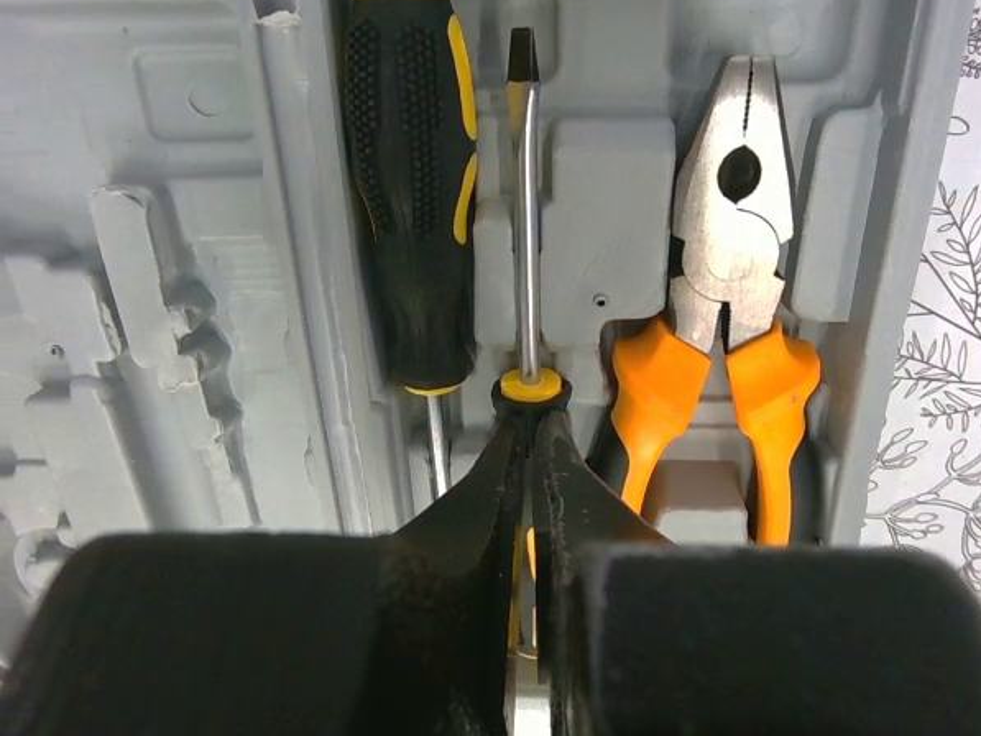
Is a rightward move of the screwdriver at (411, 124) required to bring it in line with the stationary gripper? (yes/no) yes
The screwdriver at (411, 124) doesn't move. Which way, right or left, does the orange-handled pliers at (732, 211) need to travel in the image to reach it? left
